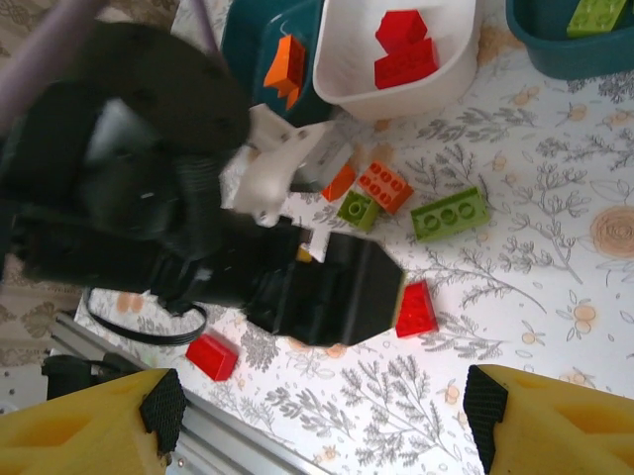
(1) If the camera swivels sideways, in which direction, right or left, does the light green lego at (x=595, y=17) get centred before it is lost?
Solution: Right.
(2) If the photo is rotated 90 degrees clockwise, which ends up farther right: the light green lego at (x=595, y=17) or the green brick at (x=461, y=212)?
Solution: The light green lego.
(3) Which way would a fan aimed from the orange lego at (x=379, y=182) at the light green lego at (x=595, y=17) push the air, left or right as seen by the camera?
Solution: Right.
